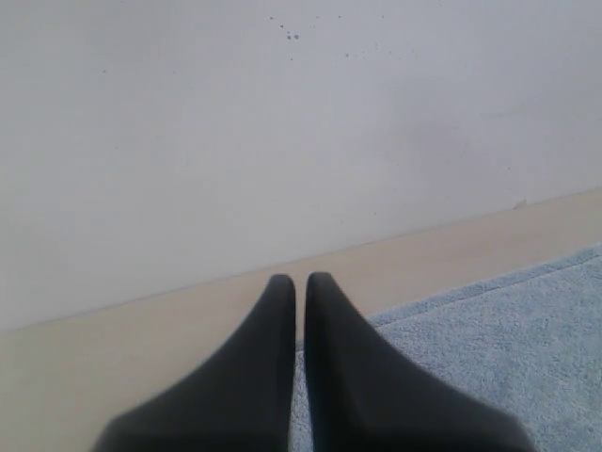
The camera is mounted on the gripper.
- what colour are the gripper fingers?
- black
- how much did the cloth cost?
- can't tell from a photo
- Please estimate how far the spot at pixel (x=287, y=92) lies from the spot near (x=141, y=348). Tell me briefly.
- Close to 38.1 centimetres.
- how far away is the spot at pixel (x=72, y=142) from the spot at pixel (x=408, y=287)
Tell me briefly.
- About 48.1 centimetres, straight-line.
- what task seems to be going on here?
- can't tell, nothing's being handled
